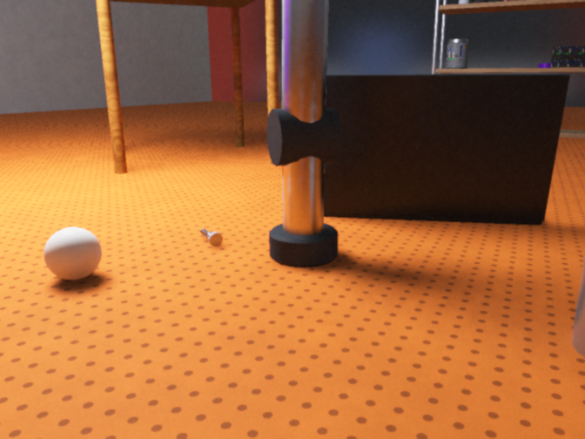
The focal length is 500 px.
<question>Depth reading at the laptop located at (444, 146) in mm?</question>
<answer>~709 millimeters</answer>
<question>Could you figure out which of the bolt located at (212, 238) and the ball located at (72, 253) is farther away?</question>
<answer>the bolt</answer>
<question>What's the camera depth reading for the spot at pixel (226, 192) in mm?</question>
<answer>~977 millimeters</answer>
